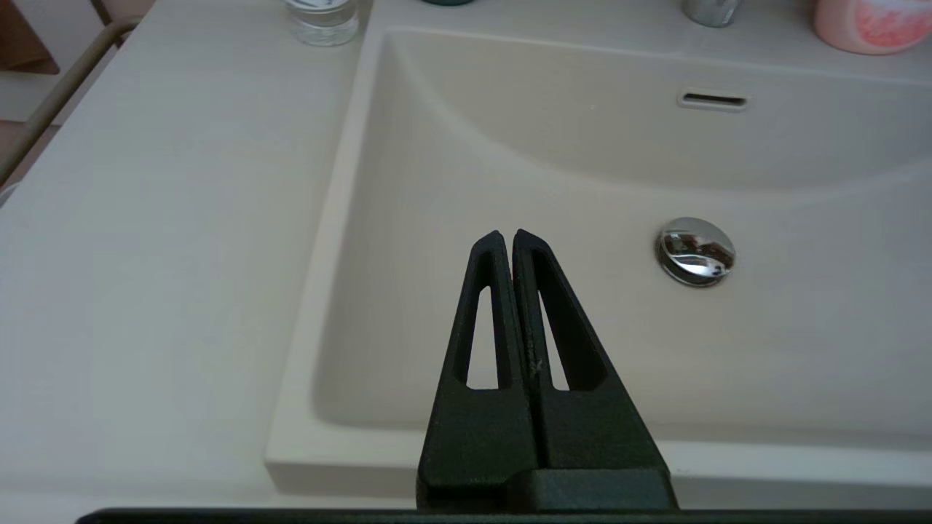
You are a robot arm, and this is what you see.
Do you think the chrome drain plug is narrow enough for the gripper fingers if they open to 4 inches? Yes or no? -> Yes.
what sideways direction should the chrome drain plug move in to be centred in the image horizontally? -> left
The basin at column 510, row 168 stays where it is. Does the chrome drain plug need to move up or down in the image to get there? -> up
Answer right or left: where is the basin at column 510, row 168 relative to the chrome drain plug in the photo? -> left
